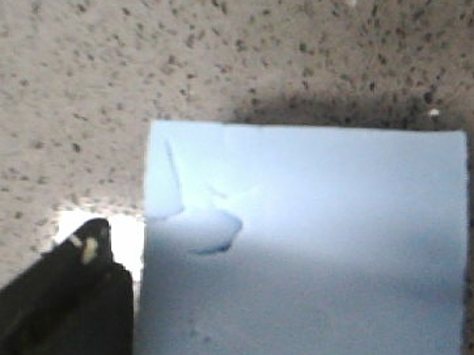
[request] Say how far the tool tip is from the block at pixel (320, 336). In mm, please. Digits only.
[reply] 13
